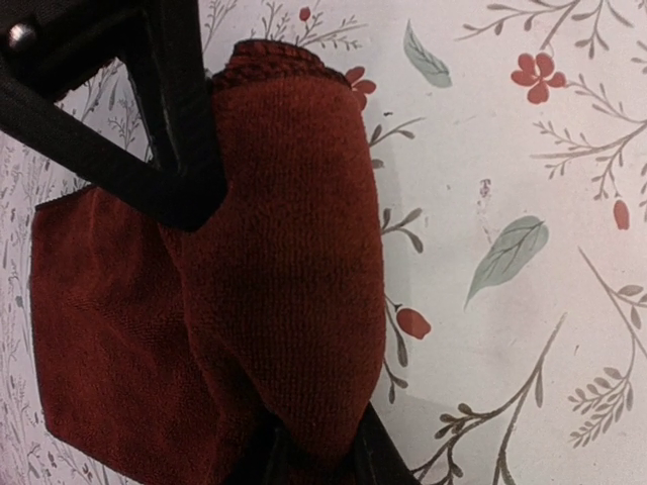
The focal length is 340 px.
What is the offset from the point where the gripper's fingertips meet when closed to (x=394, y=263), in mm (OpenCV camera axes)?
(21, -44, 5)

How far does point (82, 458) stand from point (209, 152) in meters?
0.236

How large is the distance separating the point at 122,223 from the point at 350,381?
118 mm

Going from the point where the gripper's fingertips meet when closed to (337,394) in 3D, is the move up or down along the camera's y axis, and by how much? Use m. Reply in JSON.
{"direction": "up", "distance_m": 0.017}

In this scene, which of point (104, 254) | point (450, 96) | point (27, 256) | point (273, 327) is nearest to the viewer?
point (273, 327)

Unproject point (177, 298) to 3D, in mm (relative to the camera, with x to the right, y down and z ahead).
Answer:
(-51, 22, 115)

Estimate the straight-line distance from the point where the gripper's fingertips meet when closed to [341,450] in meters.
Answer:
0.028

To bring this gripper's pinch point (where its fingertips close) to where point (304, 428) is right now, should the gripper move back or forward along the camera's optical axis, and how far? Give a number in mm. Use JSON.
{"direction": "back", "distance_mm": 21}

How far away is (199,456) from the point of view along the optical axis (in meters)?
0.105

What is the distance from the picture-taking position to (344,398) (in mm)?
72

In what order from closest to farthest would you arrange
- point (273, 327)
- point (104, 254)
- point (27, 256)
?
point (273, 327) → point (104, 254) → point (27, 256)

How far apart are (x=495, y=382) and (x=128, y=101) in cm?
21.8

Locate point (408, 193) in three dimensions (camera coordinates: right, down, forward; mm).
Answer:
(26, -13, 99)

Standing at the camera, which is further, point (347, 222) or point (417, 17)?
point (417, 17)

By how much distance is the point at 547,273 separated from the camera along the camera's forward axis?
3.16 inches

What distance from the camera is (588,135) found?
7.8 centimetres

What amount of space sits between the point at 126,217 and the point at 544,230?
0.154 metres

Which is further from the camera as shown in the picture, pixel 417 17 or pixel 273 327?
pixel 417 17

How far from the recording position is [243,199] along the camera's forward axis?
8.1 cm

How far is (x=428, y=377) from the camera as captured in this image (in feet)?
0.297

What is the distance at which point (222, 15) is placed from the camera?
0.145m

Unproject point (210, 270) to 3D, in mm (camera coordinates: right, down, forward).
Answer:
(-27, 8, 82)

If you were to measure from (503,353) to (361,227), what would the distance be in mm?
53

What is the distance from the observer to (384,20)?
10.9 cm

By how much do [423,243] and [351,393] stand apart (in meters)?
0.047

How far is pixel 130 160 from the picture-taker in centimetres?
6.8

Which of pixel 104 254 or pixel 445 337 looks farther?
pixel 104 254
